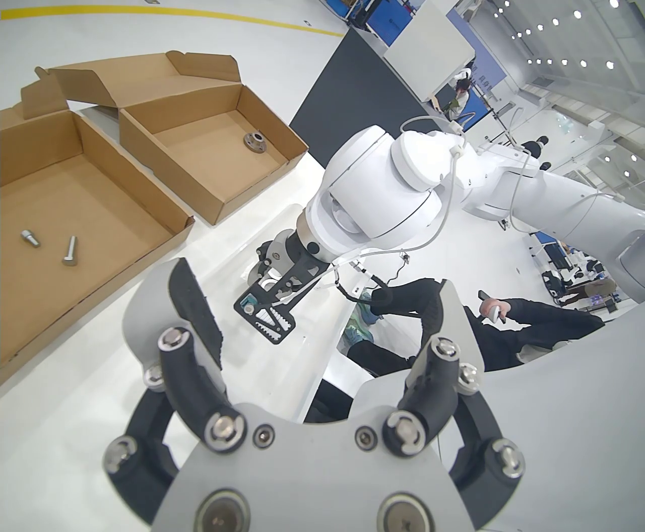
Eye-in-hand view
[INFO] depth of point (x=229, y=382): 33.9 cm
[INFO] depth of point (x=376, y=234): 22.6 cm
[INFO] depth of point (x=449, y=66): 86.0 cm
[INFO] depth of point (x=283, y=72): 243.2 cm
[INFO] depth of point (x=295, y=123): 118.6 cm
